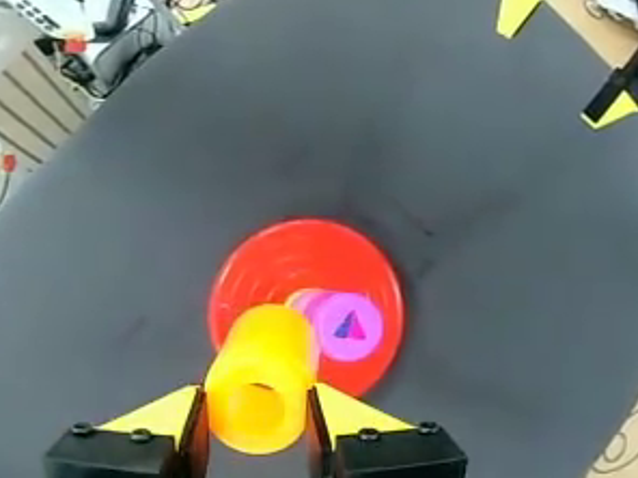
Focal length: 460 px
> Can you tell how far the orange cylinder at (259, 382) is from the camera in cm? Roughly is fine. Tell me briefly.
Close to 11 centimetres.
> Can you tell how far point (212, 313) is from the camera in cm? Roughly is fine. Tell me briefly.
Close to 38 centimetres.
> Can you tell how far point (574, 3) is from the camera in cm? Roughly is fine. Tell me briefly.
Close to 132 centimetres.
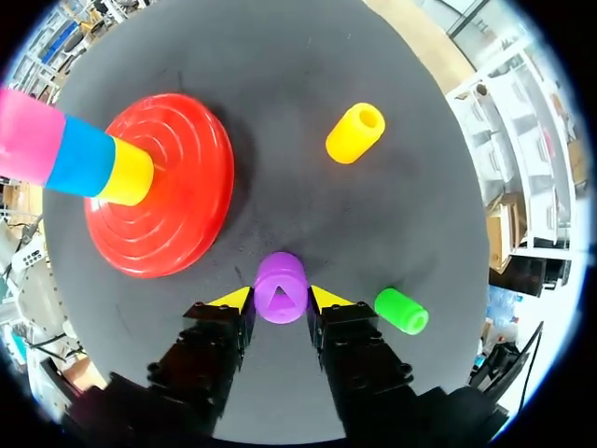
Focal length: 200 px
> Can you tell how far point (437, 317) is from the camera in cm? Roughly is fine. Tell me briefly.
Close to 16 centimetres.
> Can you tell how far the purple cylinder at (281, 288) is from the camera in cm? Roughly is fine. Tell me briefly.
Close to 10 centimetres.
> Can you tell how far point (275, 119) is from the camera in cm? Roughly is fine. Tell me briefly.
Close to 16 centimetres.
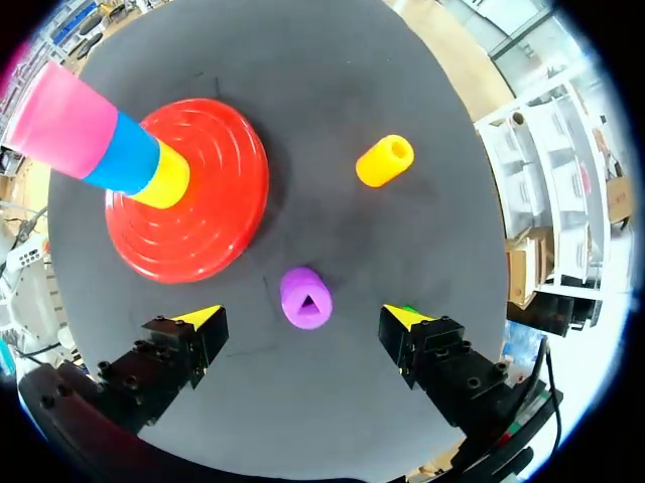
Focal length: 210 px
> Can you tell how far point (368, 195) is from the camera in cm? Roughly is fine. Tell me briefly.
Close to 19 centimetres.
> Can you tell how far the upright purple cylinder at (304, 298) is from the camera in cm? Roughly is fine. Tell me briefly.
Close to 13 centimetres.
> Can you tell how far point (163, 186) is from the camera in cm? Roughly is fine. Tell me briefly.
Close to 12 centimetres.
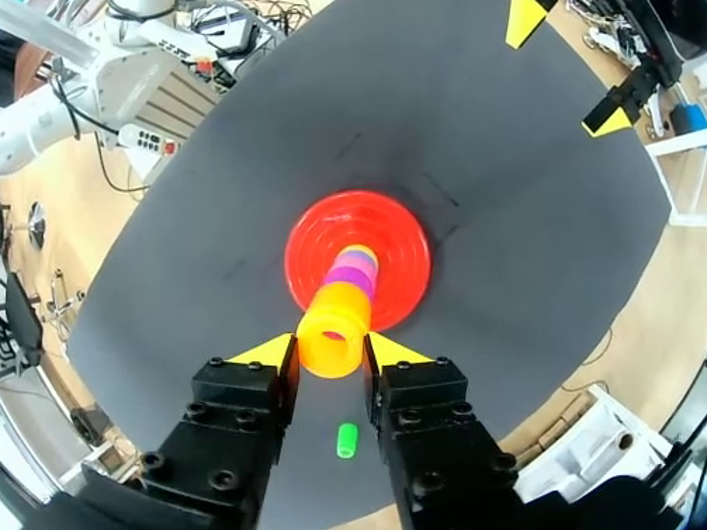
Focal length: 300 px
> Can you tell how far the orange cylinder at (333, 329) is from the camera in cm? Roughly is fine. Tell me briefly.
Close to 11 centimetres.
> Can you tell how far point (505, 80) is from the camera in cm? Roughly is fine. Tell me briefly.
Close to 30 centimetres.
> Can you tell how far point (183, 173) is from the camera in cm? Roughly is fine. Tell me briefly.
Close to 36 centimetres.
